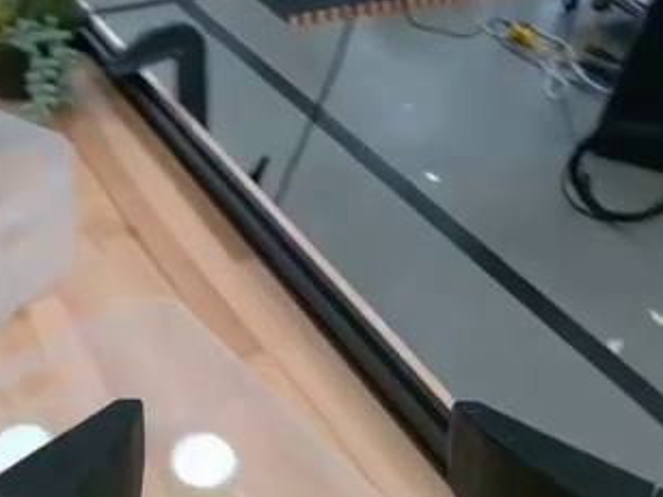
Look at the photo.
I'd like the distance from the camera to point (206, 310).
44cm.

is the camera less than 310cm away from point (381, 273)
Yes.

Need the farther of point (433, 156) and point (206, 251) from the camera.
Point (433, 156).

